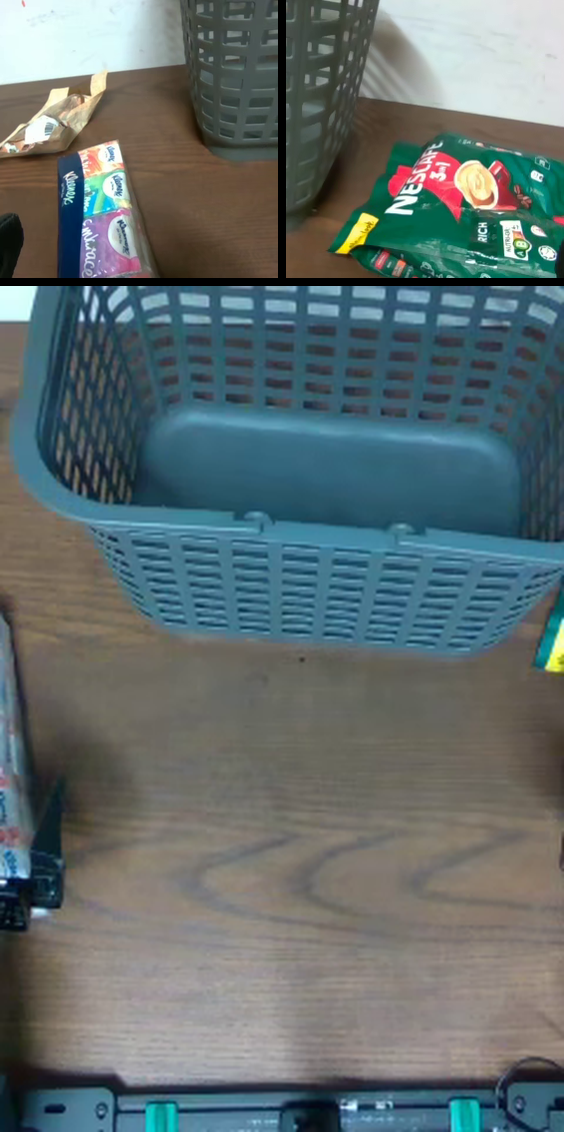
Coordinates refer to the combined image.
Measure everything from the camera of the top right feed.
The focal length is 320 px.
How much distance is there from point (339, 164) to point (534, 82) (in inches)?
15.78

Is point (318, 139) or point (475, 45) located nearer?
point (318, 139)

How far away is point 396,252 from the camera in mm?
255

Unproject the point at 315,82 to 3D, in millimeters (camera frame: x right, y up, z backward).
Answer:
(-78, 41, -223)

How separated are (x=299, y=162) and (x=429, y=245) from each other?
0.122 m

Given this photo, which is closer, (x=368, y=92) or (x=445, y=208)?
(x=445, y=208)

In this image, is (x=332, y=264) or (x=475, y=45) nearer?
(x=332, y=264)

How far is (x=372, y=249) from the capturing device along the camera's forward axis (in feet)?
0.880

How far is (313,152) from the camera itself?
260 mm

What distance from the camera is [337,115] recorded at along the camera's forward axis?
11.49 inches

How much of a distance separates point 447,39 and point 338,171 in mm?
314

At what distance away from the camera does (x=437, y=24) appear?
0.562 metres

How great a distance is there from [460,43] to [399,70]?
117 millimetres

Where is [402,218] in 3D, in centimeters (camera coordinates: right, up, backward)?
(-1.9, -6.8, -27.4)

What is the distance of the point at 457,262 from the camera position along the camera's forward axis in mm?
245

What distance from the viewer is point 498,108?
2.127 ft

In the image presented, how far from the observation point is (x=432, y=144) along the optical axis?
38.5 centimetres
